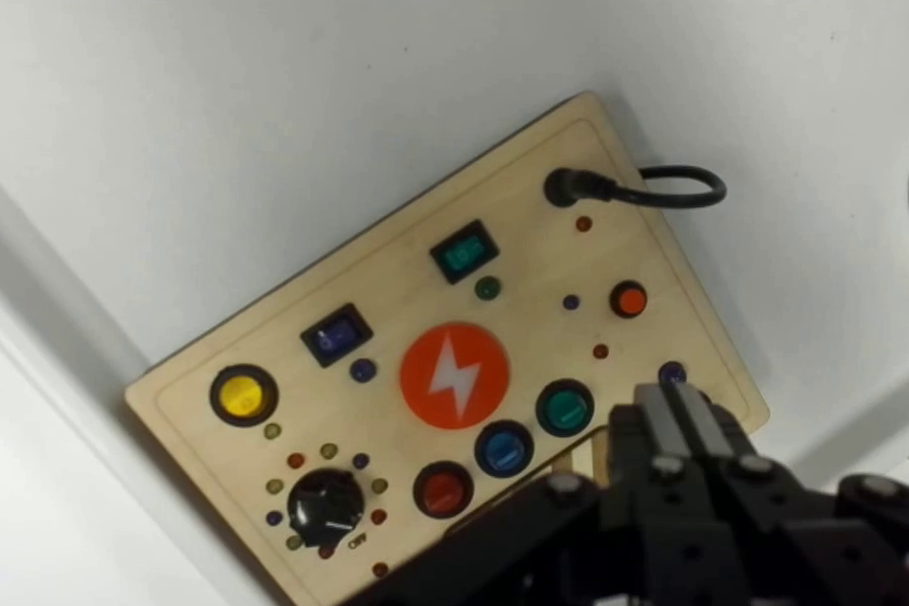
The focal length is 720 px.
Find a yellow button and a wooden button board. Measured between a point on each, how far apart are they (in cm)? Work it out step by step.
Yellow button: pixel (242, 398), depth ≈ 25.1 cm
Wooden button board: pixel (405, 348), depth ≈ 25.8 cm
Gap in the image plane ≈ 5.8 cm
Depth gap = 25.8 − 25.1 = 0.7 cm
Total distance = √(gap in the image plane² + depth gap²) = √(5.8² + 0.7²) = 5.8 cm
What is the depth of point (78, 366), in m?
0.253
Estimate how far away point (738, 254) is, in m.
0.305
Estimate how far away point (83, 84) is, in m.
0.250
